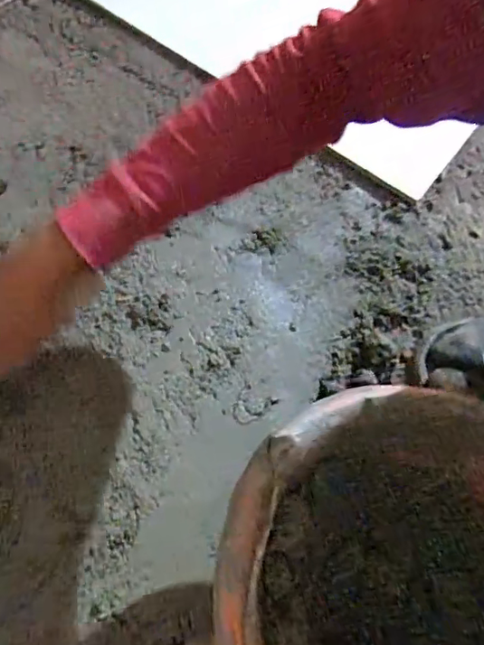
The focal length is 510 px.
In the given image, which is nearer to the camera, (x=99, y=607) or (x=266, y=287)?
(x=99, y=607)

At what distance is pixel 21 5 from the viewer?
2.052ft

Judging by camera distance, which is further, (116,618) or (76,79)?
(76,79)

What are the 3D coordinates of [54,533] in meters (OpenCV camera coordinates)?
(-0.146, 0.158, 0.400)

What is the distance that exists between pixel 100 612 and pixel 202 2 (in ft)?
3.480

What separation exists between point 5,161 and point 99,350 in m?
0.251

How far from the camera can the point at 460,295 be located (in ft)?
1.933

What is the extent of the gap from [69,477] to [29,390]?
0.255 ft

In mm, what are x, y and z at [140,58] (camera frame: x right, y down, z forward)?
(-132, -349, 609)

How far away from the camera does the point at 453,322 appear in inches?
22.19

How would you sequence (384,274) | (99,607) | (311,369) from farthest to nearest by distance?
(384,274)
(311,369)
(99,607)

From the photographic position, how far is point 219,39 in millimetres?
1064

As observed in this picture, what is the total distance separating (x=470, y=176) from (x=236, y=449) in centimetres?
44.1

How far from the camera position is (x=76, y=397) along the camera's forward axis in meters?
0.436

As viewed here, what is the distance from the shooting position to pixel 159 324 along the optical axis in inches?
18.77

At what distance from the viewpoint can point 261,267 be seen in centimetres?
52.6

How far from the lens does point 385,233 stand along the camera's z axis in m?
0.575

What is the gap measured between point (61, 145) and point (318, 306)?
0.333 meters

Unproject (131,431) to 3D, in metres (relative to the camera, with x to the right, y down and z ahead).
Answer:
(-0.096, 0.088, 0.438)

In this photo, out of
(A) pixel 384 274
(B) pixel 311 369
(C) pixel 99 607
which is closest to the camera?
(C) pixel 99 607

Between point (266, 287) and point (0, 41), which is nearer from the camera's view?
point (266, 287)

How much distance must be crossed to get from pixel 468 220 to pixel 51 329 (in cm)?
48.2

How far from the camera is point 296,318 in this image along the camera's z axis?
51.4 cm
